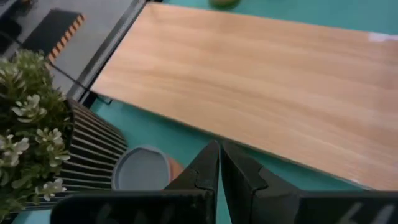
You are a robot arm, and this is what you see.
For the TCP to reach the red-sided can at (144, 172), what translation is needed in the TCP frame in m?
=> Left 0.072 meters, then down 0.079 meters, then forward 0.087 meters.
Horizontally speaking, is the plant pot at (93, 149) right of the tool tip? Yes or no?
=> No.
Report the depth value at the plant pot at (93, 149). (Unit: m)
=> ~0.228 meters.
